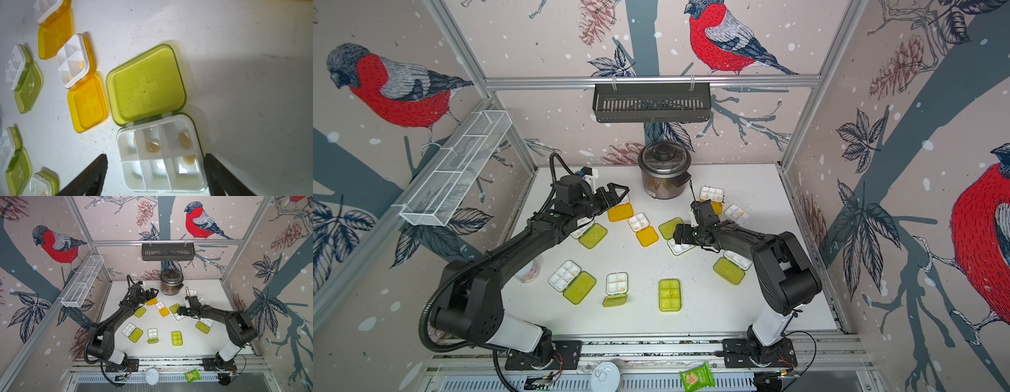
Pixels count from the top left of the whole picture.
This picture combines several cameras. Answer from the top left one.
- to reach the open lime-green-lidded pillbox @ <146, 92> do the jaws go right?
A. Yes
B. No
- B
- to reach the open orange-lidded pillbox @ <86, 103> do the jaws go right?
A. Yes
B. No
- B
- Estimate depth: the open orange-lidded pillbox @ <86, 103>.
A. 12.2 inches
B. 4.0 inches
C. 2.3 inches
D. 7.0 inches
- D
- how far ahead of the gripper tips is the open lime-green-lidded pillbox @ <146, 92> along its axis
A. 3.6 inches
B. 2.5 inches
- B
- In the tool frame, where vertically is the open lime-green-lidded pillbox @ <146, 92> compared with the gripper's line of pointing?
A. 1.2 inches up
B. 1.2 inches down
- A
